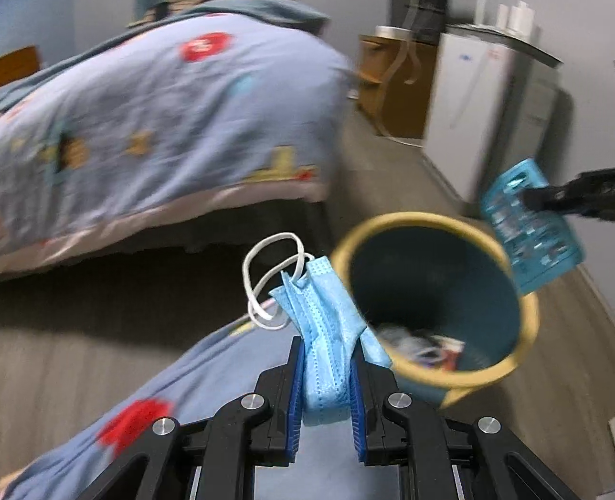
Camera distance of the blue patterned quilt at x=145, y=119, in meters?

0.35

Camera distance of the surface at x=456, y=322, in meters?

0.45

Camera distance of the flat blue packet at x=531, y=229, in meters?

0.18

